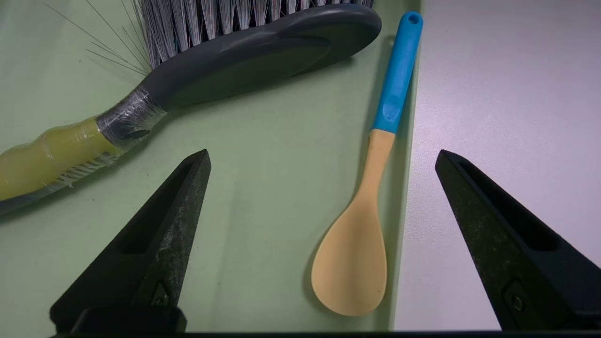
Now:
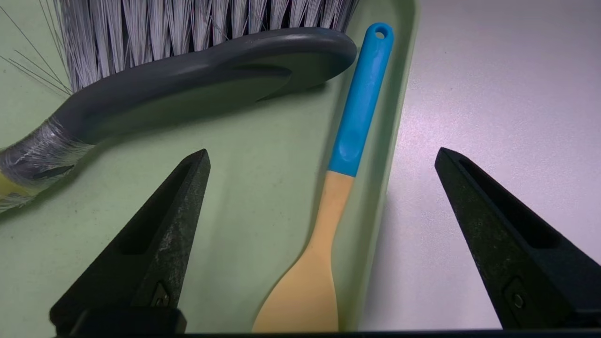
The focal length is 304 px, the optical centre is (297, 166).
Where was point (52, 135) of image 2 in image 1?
[140, 100]
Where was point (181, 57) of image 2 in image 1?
[247, 30]
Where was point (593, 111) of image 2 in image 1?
[570, 69]
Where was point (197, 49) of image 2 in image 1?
[258, 24]
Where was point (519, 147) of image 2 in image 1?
[515, 100]
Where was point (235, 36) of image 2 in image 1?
[290, 12]
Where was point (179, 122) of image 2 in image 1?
[234, 94]
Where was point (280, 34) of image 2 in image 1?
[325, 9]
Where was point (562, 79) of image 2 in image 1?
[543, 44]
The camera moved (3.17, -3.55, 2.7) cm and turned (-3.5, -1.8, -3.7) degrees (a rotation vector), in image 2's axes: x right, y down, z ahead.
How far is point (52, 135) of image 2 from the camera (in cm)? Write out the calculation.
Same point in image 1: (140, 100)
Lens distortion: small
With the camera's turn undone = (140, 100) rotated by (3.5, 1.8, 3.7) degrees = (155, 72)
Shift in x = 155 - 52 = 103 px
Pixels from centre = 155 - 297 = -142 px
Depth = (focal length * move right - pixels from centre * move ahead) / shift = (304 * 3.17 - (-142) * 2.7) / 103 = (963.68 - (-383.4)) / 103 = 1347.08 / 103 = 13.1 cm
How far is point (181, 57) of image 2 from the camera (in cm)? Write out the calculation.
Same point in image 1: (247, 30)
Lens distortion: small
With the camera's turn undone = (247, 30) rotated by (3.5, 1.8, 3.7) degrees = (265, 5)
Shift in x = 265 - 181 = 84 px
Pixels from centre = 265 - 297 = -32 px
Depth = (focal length * move right - pixels from centre * move ahead) / shift = (304 * 3.17 - (-32) * 2.7) / 84 = (963.68 - (-86.4)) / 84 = 1050.08 / 84 = 12.5 cm
